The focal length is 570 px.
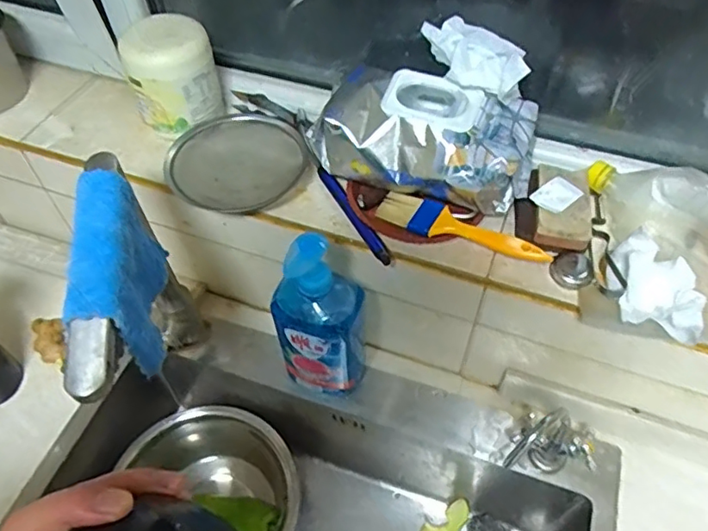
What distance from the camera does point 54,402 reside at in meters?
0.759

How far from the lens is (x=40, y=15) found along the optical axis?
78.8 centimetres

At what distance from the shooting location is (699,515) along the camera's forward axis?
65.4 cm

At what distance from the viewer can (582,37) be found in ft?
4.949

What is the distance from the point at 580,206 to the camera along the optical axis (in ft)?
1.951

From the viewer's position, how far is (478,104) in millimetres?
591

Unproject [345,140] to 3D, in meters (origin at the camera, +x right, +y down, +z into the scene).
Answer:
(-0.009, -0.135, 0.619)

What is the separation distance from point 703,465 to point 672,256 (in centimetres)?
29.3

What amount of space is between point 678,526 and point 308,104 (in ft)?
2.187

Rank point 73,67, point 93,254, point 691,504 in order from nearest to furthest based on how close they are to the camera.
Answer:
point 93,254 < point 691,504 < point 73,67

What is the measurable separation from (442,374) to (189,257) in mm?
384

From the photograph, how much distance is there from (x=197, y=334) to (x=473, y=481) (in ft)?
1.450

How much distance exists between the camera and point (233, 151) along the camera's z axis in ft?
2.353

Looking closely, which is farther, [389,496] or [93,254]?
[389,496]

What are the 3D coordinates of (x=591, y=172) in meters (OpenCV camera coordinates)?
(0.262, -0.102, 0.635)

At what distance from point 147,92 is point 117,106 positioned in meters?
0.130

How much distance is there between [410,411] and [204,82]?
0.477 meters

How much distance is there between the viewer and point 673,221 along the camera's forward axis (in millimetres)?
644

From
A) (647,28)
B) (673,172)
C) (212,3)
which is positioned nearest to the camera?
(673,172)

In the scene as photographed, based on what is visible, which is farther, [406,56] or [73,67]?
[73,67]

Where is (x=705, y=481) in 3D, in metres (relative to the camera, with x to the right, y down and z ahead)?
(0.411, 0.252, 0.672)

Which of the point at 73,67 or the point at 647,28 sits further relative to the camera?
the point at 647,28

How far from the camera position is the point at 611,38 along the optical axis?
1524mm
